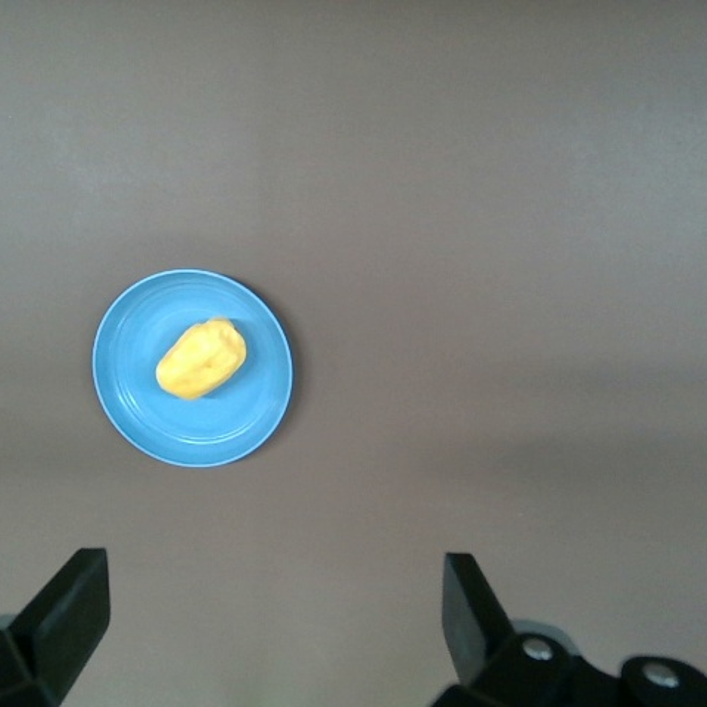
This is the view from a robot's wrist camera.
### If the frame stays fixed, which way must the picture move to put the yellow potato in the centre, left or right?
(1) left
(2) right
2

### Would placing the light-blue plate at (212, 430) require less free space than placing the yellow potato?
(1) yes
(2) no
2

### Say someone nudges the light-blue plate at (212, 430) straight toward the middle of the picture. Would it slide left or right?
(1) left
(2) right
2

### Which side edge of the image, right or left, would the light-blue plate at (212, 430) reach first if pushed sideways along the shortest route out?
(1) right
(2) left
2

